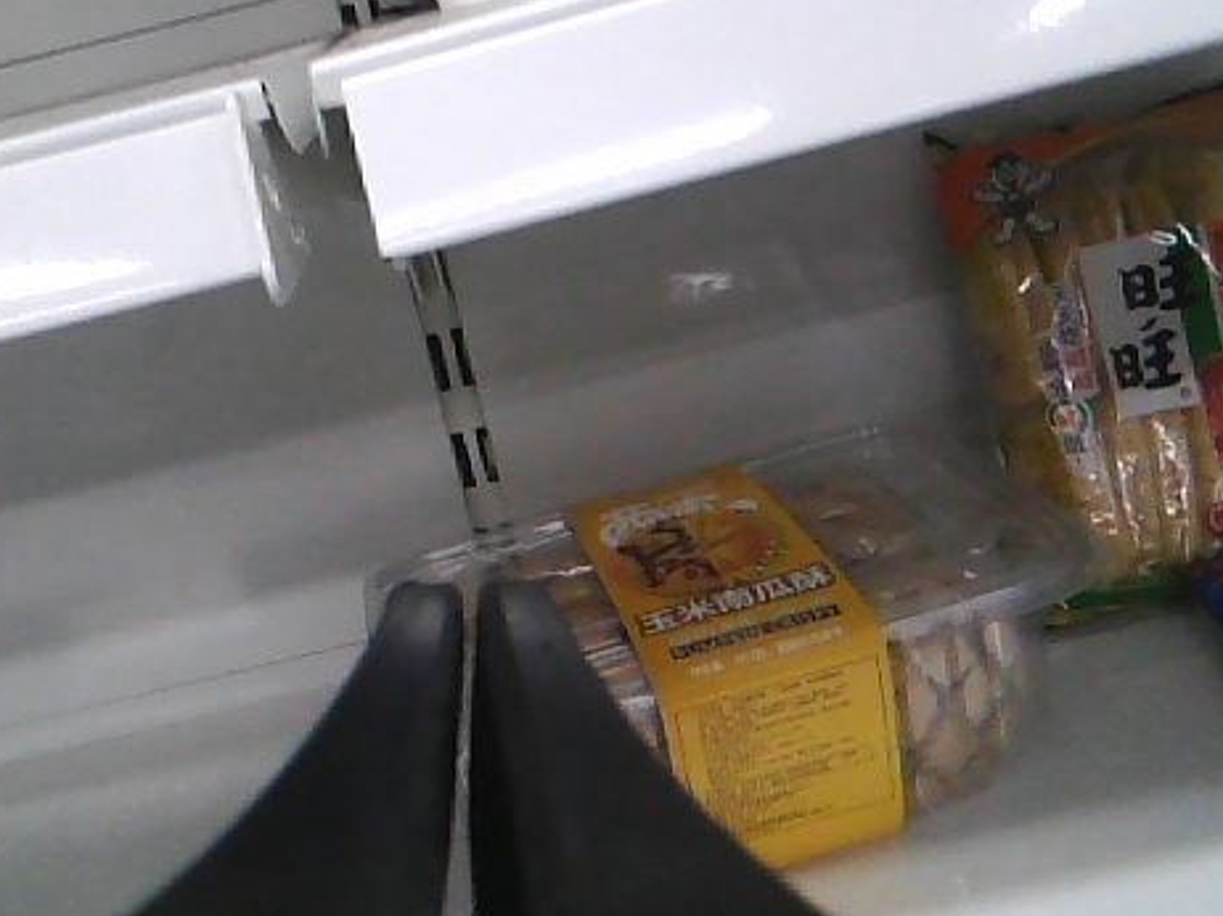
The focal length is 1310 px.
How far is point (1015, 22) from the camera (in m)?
0.19
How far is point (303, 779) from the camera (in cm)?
8.3
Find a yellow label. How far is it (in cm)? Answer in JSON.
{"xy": [763, 649], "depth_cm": 39.1}
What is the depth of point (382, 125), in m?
0.19
